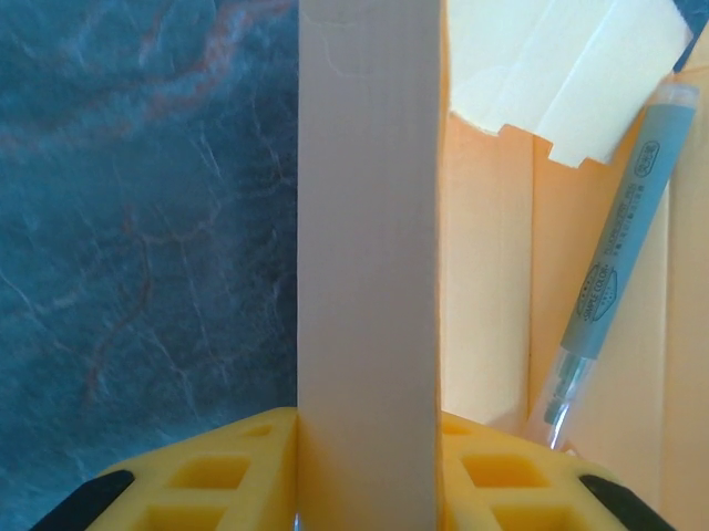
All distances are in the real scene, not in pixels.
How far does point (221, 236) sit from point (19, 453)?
6.4 cm

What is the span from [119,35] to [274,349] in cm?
8.3

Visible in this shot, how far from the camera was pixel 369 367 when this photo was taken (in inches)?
2.66

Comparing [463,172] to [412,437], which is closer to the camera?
[412,437]

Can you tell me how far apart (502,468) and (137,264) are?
8.8 cm

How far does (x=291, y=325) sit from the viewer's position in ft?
0.388

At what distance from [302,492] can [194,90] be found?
0.093 m

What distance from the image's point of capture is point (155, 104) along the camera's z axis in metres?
0.102

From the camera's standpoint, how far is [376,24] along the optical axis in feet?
0.214

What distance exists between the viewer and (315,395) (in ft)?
0.239

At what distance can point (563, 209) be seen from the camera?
145 millimetres

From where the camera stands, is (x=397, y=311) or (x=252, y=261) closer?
(x=397, y=311)

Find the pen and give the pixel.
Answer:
(620, 254)

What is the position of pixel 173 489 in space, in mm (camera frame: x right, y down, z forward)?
(-25, 32, 61)

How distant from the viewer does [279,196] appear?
116mm

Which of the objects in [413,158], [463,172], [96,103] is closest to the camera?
[413,158]

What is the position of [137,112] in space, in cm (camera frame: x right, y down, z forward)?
(-4.9, -3.6, 10.1)

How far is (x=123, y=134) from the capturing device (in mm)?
100
